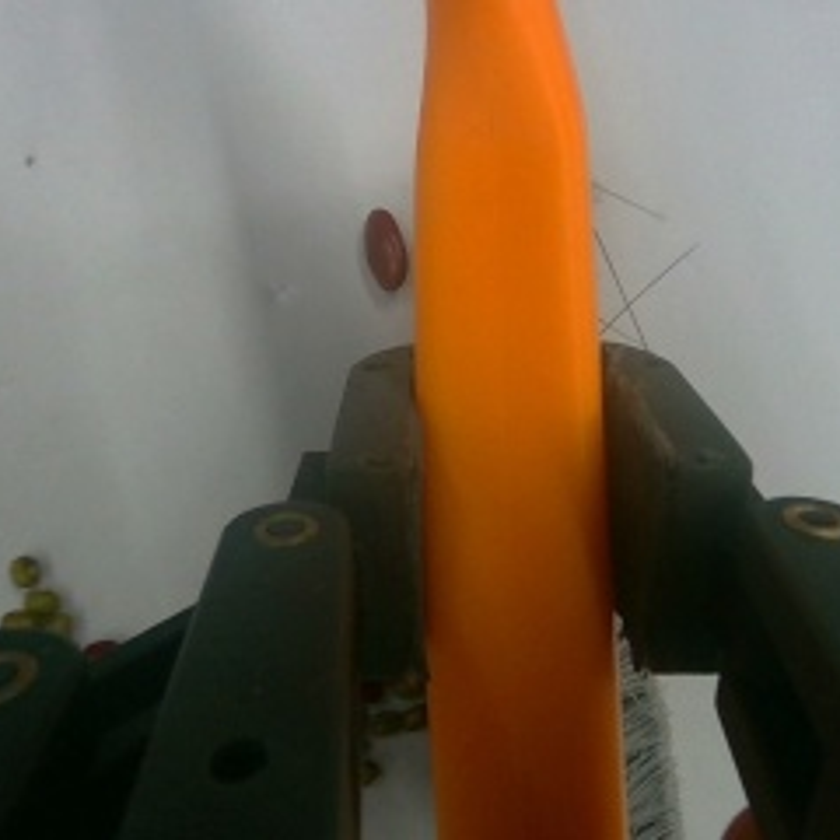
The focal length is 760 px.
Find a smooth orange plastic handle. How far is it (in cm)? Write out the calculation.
Location: (505, 439)
Endpoints: (421, 425), (603, 416)
Apparent size = √((603 - 421)² + (425 - 416)²) = 182 px
Actual size ≈ 2.1 cm
Depth = focal length · actual size / apparent size = 760 · 2.1 / 182 = 8.8 cm
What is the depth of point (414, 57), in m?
0.158
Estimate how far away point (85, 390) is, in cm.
12.4
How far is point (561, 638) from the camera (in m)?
0.083
